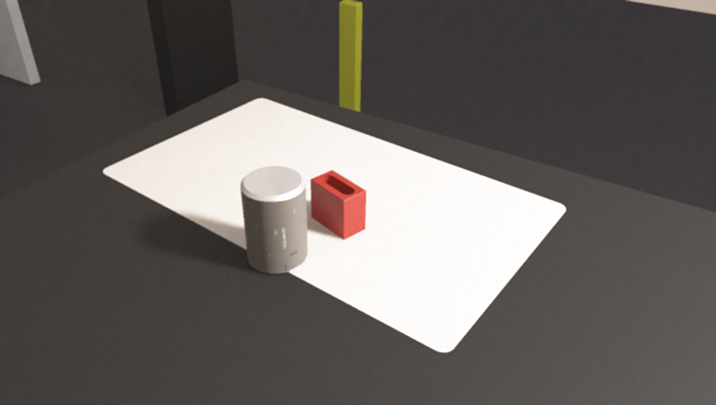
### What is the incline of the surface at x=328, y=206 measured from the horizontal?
90 degrees

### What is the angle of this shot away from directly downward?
56 degrees

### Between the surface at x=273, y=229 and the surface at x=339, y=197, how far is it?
10.7 centimetres

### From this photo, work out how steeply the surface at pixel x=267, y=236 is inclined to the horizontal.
90 degrees

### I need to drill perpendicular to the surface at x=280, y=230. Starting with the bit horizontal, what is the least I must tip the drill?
0 degrees

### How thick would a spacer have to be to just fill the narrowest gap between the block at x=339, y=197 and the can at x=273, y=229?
4.6 centimetres

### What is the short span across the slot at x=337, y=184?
1.9 centimetres

